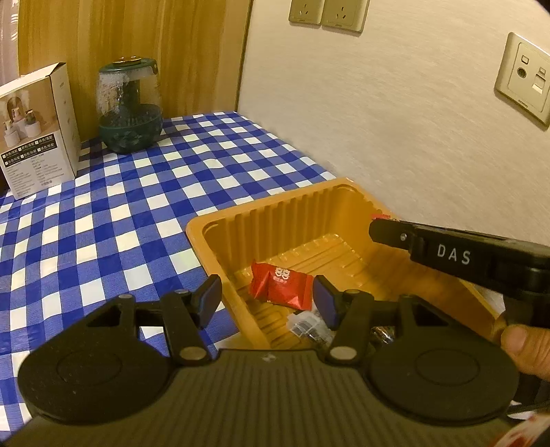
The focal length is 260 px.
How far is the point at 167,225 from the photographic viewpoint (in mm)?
299

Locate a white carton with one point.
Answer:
(34, 130)

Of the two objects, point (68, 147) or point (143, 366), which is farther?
point (68, 147)

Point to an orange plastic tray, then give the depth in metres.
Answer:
[261,206], 0.247 metres

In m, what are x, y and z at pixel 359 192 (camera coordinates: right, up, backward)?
(0.112, 0.030, -0.297)

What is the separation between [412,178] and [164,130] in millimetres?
470

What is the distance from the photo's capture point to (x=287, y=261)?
28.4 centimetres

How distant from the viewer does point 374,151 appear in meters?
0.364

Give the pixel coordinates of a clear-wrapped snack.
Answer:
(306,325)

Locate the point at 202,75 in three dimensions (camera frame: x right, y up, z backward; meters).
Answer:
(-0.148, 0.322, -0.508)

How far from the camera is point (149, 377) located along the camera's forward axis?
4.7 cm

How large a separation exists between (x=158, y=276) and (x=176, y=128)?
1.201 ft

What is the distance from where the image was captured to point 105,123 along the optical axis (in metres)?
0.357

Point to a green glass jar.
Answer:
(129, 106)

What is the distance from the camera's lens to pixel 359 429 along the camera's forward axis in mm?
35

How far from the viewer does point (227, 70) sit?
0.534 metres

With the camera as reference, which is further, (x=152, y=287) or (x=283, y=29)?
(x=283, y=29)

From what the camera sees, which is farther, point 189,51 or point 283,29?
point 189,51

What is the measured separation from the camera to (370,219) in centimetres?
28.7

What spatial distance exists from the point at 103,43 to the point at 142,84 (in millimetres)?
150

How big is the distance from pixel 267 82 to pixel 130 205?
0.385 meters
